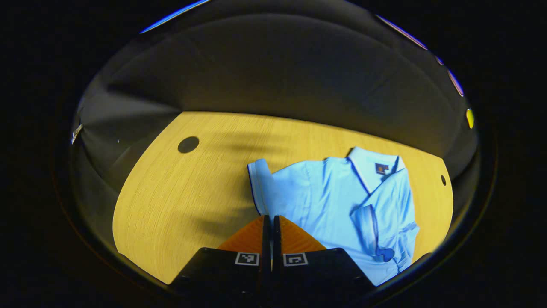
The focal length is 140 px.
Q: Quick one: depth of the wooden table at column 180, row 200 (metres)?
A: 0.179 metres, roughly.
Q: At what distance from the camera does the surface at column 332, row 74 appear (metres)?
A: Somewhere near 0.163 metres.
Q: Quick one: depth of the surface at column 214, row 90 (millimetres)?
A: Roughly 236 millimetres.
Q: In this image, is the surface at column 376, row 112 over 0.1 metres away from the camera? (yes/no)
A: Yes.
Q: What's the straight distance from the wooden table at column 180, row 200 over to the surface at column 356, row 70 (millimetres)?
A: About 367 millimetres apart.
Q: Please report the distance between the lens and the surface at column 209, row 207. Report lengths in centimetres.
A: It's roughly 17.8 centimetres from the lens.
